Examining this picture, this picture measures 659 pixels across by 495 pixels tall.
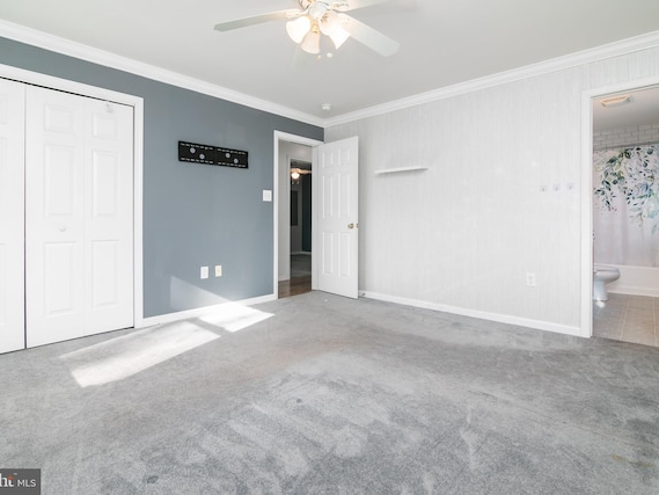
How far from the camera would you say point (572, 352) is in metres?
2.70

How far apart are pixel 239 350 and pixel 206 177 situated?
1916 millimetres

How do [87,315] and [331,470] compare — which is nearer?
[331,470]

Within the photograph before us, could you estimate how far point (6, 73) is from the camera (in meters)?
2.63

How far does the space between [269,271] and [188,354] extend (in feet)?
6.02

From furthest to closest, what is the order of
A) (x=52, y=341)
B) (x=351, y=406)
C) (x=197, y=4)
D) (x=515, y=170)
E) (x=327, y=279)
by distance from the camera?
1. (x=327, y=279)
2. (x=515, y=170)
3. (x=52, y=341)
4. (x=197, y=4)
5. (x=351, y=406)

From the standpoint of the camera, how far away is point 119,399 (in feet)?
6.58

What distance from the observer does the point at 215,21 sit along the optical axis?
2.57 meters

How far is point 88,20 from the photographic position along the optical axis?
2.55 metres

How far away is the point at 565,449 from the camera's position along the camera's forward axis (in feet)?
5.10

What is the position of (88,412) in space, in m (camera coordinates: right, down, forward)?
(-1.25, 0.85, 1.87)

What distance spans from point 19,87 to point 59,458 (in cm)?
268

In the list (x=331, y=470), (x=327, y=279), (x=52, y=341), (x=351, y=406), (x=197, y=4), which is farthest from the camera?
(x=327, y=279)

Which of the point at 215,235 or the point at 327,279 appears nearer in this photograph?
the point at 215,235

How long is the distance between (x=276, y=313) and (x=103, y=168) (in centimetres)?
209

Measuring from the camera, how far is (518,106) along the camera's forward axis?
135 inches

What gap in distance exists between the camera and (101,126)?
3092 mm

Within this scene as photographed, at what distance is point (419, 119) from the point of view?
13.6 feet

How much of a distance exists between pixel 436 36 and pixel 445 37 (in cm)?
8

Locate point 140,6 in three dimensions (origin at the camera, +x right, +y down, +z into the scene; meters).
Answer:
(-1.24, -1.59, 2.38)

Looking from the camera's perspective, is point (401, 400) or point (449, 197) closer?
point (401, 400)

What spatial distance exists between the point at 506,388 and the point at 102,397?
7.62 ft

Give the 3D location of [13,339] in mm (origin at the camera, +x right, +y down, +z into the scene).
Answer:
(-2388, 691, 2735)
